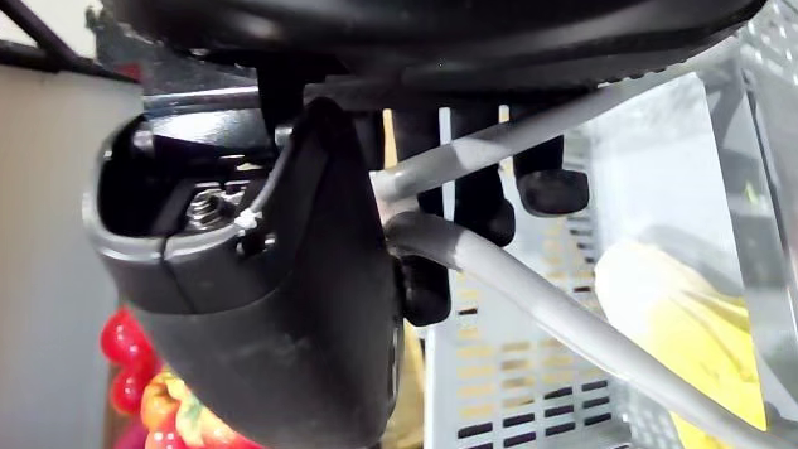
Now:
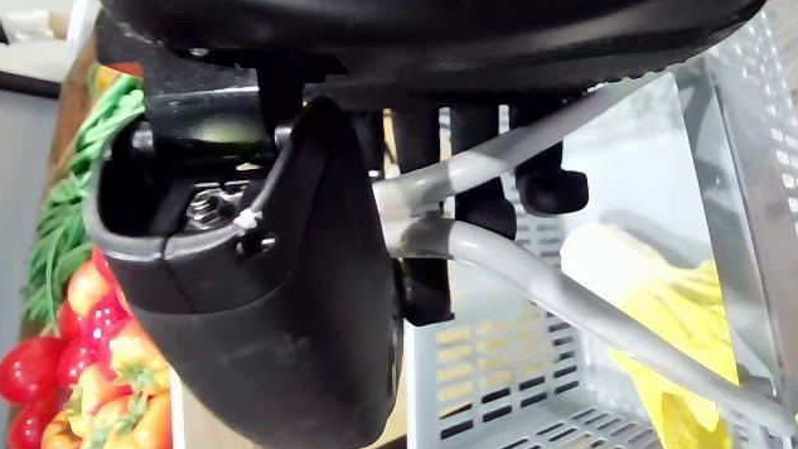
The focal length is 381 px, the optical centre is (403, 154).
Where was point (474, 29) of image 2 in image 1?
on the gripper
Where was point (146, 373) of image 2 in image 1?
hidden
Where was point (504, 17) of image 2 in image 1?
on the gripper
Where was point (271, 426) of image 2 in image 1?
on the gripper
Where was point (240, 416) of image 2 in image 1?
on the gripper
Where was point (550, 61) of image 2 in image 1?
on the gripper
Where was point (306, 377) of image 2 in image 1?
on the gripper
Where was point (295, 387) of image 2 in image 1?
on the gripper
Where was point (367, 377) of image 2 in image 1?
on the gripper
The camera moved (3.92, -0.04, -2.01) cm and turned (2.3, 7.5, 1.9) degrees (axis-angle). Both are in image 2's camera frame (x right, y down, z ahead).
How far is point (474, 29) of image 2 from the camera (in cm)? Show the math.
Match in image 1: it moves with the camera, so can't triangulate
Estimated depth ≈ 5.3 cm
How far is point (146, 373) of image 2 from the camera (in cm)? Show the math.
Match in image 1: hidden, so can't triangulate
Estimated depth ≈ 34.8 cm
